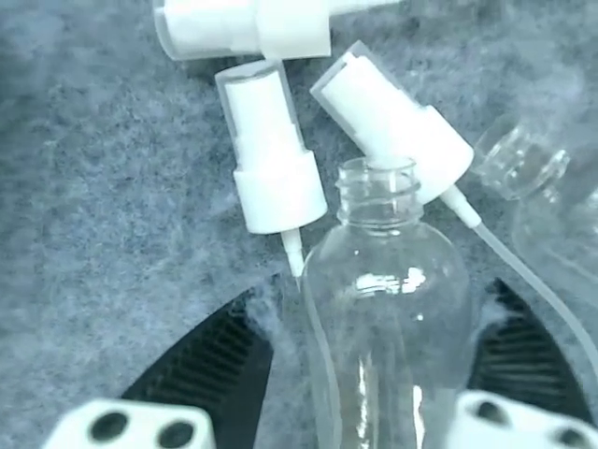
Question: What's farther from the viewpoint: the spot at column 275, row 282 or the spot at column 250, row 420?
Answer: the spot at column 275, row 282

Question: Depth estimate for the spot at column 13, row 197, please. Measure in centimeters.
Answer: 12.7 centimeters

Question: At what distance from the camera does the spot at column 306, row 240 appear? Measure in centimeters.
Answer: 12.9 centimeters

Question: Quick one: depth of the spot at column 245, row 112? Measure in centimeters.
Answer: 10.5 centimeters

Question: Tell me how far into the scene the spot at column 526, row 137 sits, measured from the camera. Measure in centimeters.
Answer: 11.8 centimeters

Question: What is the distance between the camera and the spot at column 90, row 77? Measure in centimeters.
Answer: 11.7 centimeters

